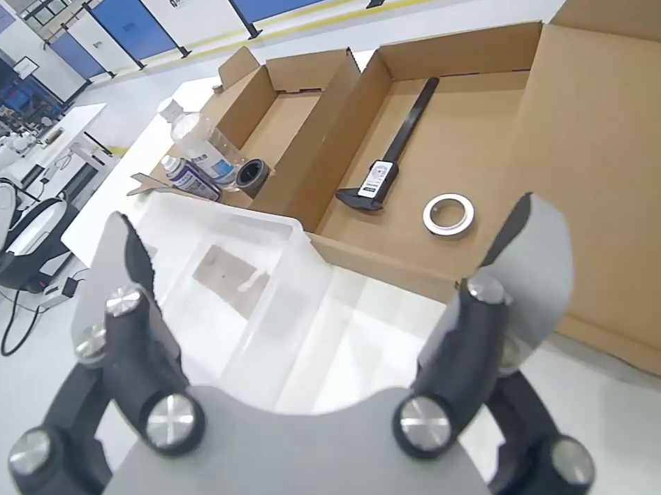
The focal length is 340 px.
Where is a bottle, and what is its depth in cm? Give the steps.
Location: (207, 149)
Opposite edges: (187, 157), (216, 128)
Size in the image = sqrt((216 - 187)**2 + (157 - 128)**2) = 41 px
True size ~ 6.3 cm
Distance from the camera = focal length * true size / size in the image = 340 * 6.3 / 41 = 52.2 cm
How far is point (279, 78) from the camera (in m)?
0.67
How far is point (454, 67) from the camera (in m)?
0.46
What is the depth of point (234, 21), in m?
3.55
